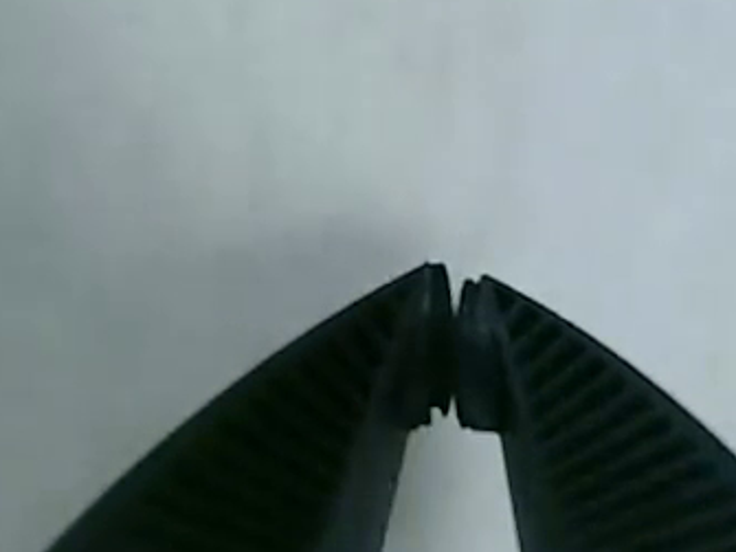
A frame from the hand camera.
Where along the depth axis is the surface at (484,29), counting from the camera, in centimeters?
approximately 17.1cm

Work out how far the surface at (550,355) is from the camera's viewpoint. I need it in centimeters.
approximately 11.8cm

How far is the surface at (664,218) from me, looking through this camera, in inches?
approximately 6.7in

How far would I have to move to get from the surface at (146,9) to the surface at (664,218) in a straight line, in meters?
approximately 0.097m

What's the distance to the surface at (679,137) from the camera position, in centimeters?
approximately 17.1cm

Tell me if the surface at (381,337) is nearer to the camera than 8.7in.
yes

